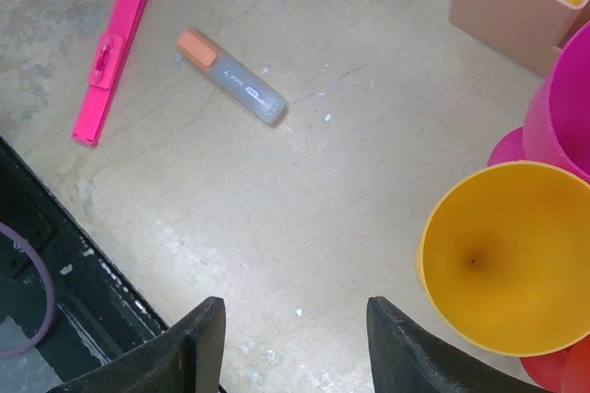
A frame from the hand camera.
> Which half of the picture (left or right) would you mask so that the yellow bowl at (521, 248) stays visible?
left
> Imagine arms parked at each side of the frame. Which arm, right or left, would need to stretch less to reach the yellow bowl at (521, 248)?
right
